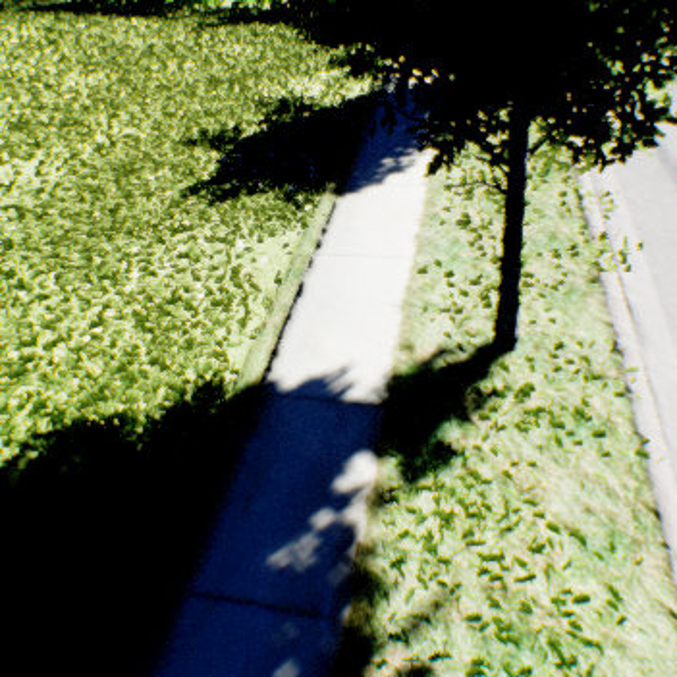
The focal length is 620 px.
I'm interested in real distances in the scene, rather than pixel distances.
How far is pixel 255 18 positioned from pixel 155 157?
8420mm

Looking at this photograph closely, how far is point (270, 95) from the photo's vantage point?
11490mm

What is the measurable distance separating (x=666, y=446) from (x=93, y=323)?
5331mm

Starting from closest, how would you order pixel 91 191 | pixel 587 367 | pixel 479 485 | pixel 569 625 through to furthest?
pixel 569 625 < pixel 479 485 < pixel 587 367 < pixel 91 191

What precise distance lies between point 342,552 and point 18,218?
6.22 m

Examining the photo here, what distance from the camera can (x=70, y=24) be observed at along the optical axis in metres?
14.9

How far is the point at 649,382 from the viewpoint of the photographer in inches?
219

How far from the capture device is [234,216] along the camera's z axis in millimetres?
8085

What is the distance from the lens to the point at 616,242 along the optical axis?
7142mm

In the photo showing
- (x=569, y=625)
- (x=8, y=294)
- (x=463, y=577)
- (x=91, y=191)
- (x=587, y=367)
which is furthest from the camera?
(x=91, y=191)

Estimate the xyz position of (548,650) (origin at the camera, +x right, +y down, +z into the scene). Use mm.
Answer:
(1198, 1752, 3967)

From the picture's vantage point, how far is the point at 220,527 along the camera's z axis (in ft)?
15.5

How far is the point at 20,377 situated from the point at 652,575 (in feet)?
17.5

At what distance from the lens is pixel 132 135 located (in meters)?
9.93

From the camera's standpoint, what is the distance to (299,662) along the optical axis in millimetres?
4019

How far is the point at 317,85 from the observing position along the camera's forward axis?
39.0ft

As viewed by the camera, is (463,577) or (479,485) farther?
(479,485)

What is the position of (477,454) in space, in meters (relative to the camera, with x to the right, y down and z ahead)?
(1.05, 0.84, 5.01)

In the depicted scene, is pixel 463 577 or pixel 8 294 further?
pixel 8 294

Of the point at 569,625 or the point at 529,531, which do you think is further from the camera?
the point at 529,531

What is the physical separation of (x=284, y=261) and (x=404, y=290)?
1574 millimetres

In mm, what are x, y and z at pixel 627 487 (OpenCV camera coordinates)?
(2030, 998, 4702)

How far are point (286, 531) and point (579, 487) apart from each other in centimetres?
212
